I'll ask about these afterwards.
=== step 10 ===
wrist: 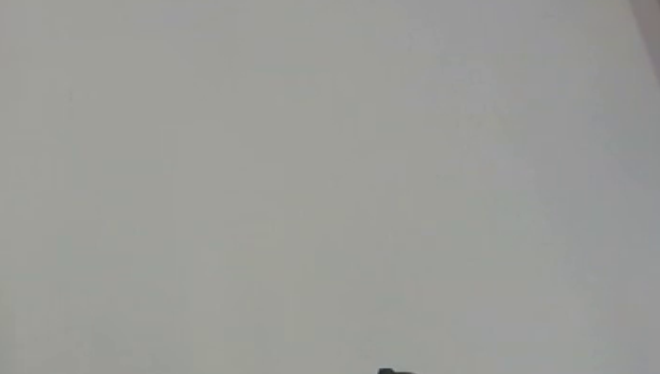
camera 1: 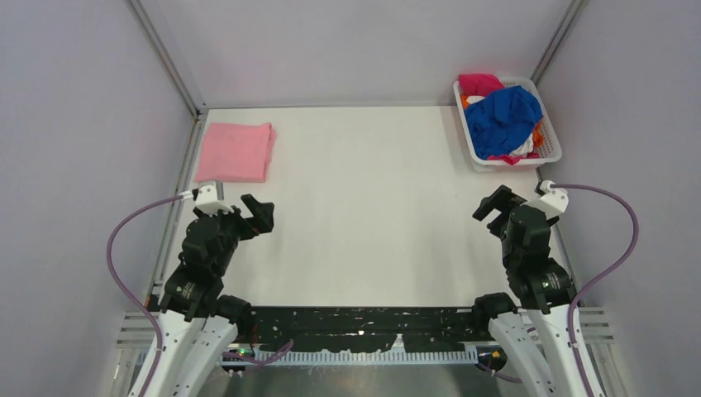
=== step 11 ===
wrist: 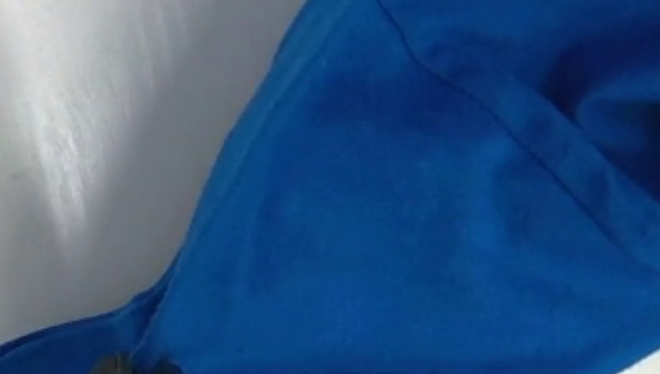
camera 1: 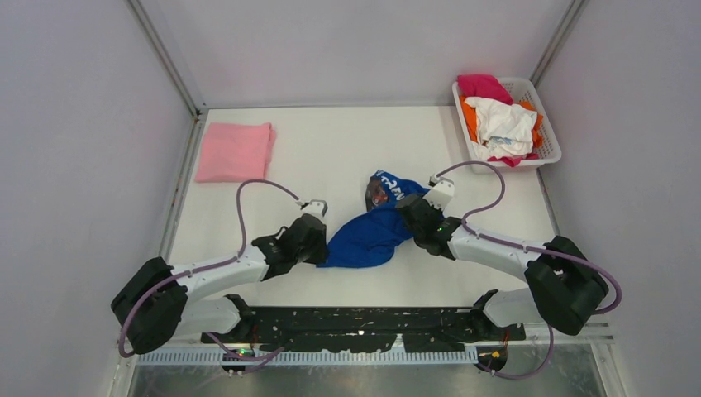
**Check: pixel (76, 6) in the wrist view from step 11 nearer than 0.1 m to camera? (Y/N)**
N.

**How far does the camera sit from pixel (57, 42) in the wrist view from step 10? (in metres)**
0.438

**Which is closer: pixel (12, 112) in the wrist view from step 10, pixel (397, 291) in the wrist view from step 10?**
pixel (12, 112) in the wrist view from step 10

